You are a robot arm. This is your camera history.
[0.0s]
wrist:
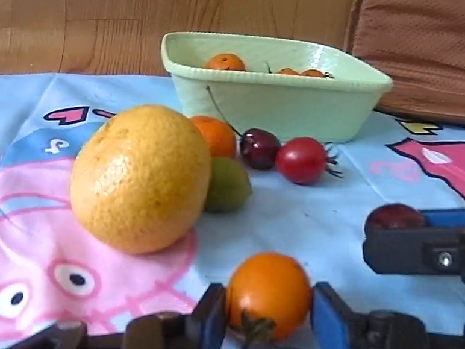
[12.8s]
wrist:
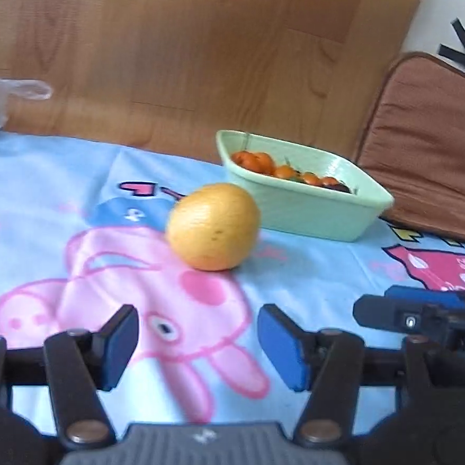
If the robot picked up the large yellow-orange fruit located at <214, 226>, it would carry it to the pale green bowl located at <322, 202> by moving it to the right in the frame.
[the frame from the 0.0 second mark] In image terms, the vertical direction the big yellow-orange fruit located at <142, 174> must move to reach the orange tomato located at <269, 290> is down.
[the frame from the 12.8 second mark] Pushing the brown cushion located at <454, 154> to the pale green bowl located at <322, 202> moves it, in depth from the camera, closer
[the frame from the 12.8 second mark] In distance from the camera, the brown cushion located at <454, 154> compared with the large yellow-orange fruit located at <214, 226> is farther.
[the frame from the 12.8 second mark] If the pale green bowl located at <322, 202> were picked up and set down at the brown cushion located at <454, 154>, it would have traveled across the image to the right.
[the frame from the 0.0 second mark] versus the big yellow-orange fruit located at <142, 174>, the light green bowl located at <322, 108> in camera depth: farther
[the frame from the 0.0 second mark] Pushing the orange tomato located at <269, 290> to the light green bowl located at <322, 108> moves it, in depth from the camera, farther
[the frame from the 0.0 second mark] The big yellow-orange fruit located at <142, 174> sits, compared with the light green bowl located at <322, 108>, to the left in the photo.
